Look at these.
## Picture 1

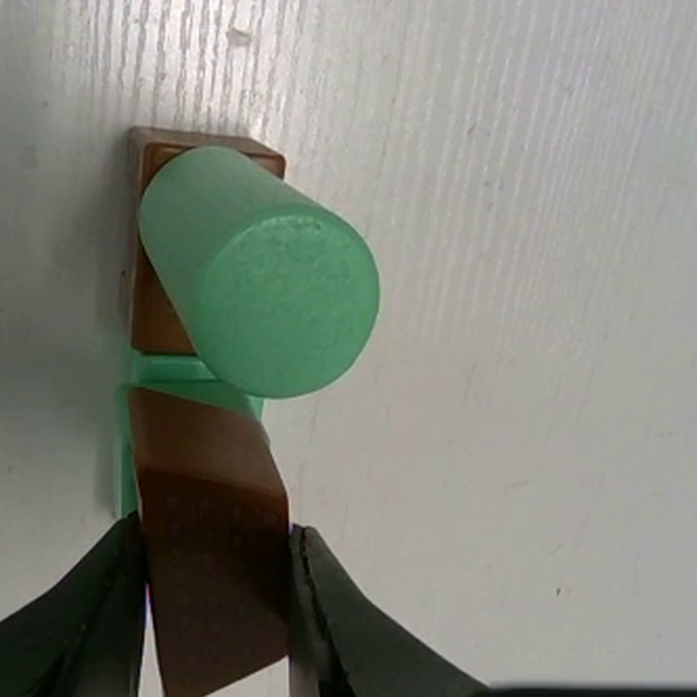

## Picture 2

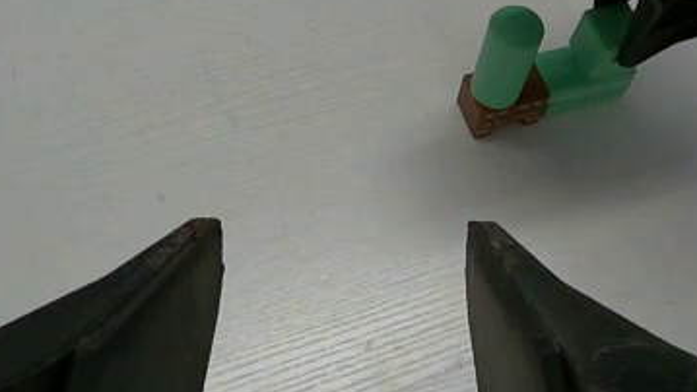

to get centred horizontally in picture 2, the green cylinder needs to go left.
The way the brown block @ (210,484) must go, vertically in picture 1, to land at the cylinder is up.
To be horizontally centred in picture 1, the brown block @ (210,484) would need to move right.
